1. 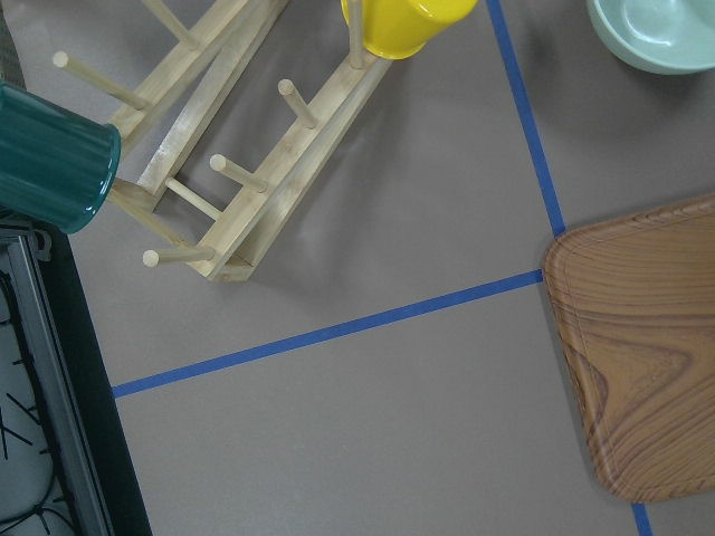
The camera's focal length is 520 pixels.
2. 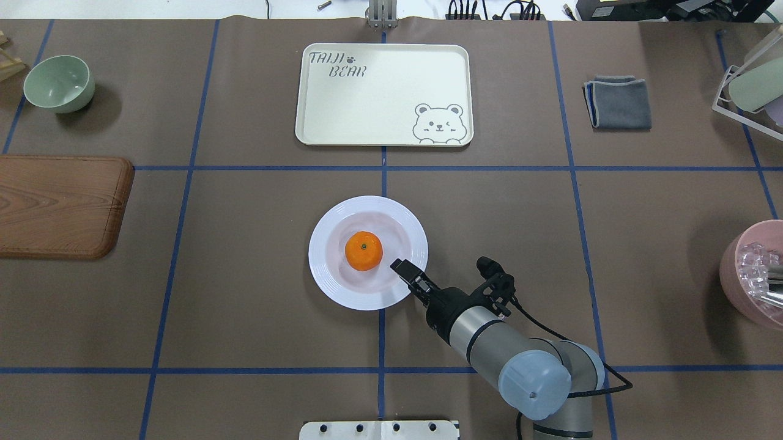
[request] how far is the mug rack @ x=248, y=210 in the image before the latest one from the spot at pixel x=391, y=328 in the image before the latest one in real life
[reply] 15.4 cm
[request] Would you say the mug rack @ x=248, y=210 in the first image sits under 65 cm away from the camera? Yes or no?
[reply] yes
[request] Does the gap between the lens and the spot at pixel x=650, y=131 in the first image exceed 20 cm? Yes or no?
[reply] yes
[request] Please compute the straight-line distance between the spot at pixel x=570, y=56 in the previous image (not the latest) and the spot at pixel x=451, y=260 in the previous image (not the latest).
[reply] 18.4 cm
